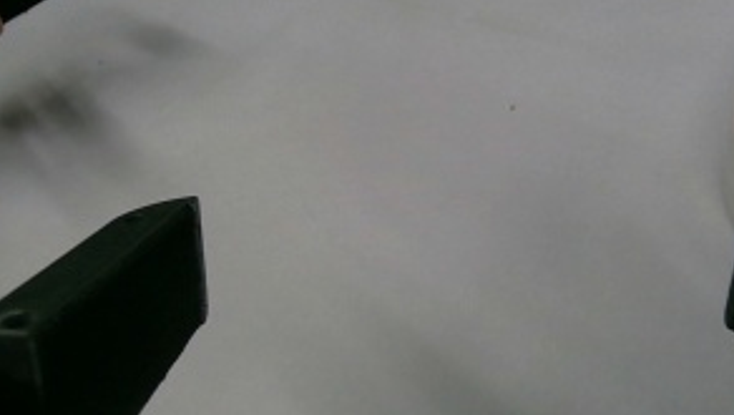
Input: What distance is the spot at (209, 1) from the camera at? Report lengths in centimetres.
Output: 38.9
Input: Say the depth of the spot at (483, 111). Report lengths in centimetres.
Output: 22.2
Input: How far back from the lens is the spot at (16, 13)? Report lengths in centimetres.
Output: 51.9
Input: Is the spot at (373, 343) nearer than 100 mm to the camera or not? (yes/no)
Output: No.
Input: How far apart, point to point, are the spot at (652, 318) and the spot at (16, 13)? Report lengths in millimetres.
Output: 588
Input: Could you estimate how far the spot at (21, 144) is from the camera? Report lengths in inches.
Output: 13.7
